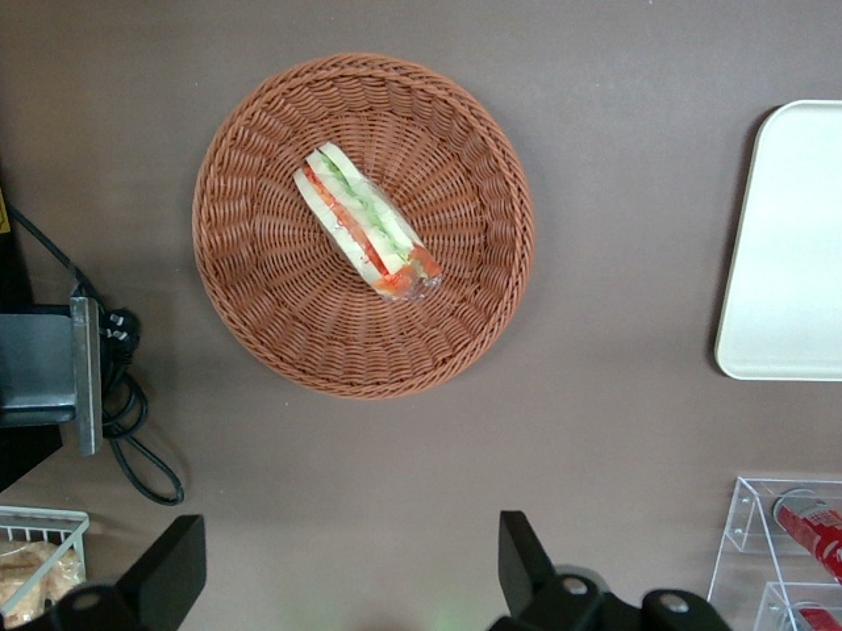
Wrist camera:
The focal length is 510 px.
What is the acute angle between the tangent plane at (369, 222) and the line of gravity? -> 46°
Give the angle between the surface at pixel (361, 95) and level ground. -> 61°
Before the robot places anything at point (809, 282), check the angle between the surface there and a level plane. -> 1°
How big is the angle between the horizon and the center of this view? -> 74°
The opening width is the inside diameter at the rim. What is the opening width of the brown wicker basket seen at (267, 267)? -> 27.2 cm
